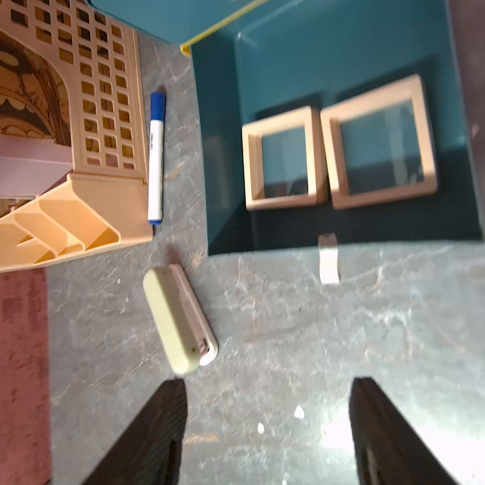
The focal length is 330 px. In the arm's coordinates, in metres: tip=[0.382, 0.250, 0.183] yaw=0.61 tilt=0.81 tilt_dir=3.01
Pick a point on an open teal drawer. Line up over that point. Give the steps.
Open teal drawer: at (307, 68)
Spot straight below the gripper: (411, 302)
Gap right in the picture: about -0.075 m
Gap up in the picture: about 0.171 m
Picture right, in the arm's axes = (cos(yaw), sin(yaw)) = (cos(0.61), sin(0.61)) = (0.820, 0.573)
Picture up, in the arm's axes = (-sin(yaw), cos(yaw)) = (-0.573, 0.820)
Move = gap right * picture right + gap up * picture up = -0.075 * (0.820, 0.573) + 0.171 * (-0.573, 0.820) = (-0.159, 0.097) m
New position = tip + move = (0.382, 0.250) + (-0.159, 0.097) = (0.223, 0.347) m
Length of the move = sqrt((-0.159)^2 + 0.097^2) = 0.186 m
Lined up before the move (within 0.02 m)? 0.186 >= 0.02, so no
